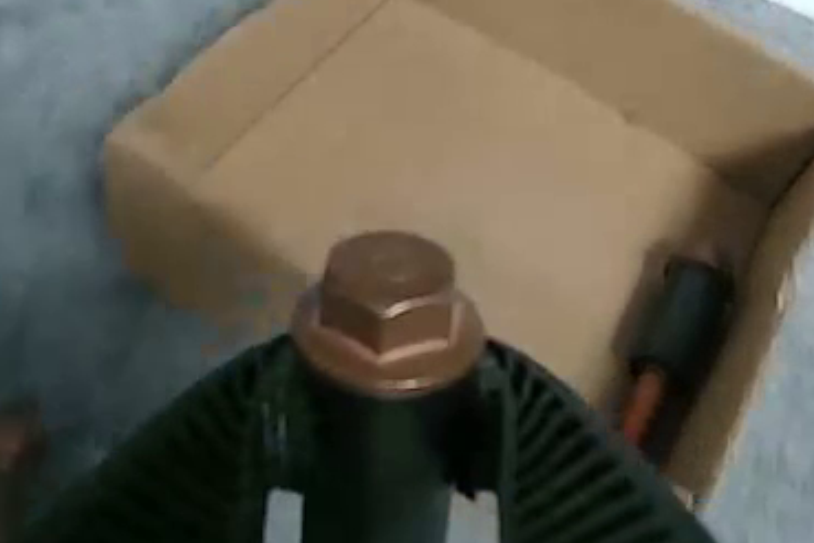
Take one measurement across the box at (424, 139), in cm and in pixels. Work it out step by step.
Actual size ~ 15.7 cm
Edges: (206, 52), (785, 285)
Size in pixels = sqrt((785 - 206)**2 + (285 - 52)**2) = 624 px
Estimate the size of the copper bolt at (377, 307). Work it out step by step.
Actual size ~ 1.9 cm
Edges: (322, 280), (476, 357)
Size in pixels = sqrt((476 - 322)**2 + (357 - 280)**2) = 172 px
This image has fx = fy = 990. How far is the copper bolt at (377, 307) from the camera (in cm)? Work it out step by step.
Distance from the camera = focal length * actual size / size in pixels = 990 * 1.9 / 172 = 10.9 cm
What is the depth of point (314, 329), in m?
0.111
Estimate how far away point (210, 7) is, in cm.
33.0
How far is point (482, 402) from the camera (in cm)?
11.5
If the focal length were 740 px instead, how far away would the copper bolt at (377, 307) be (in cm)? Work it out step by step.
Distance from the camera = focal length * actual size / size in pixels = 740 * 1.9 / 172 = 8.2 cm
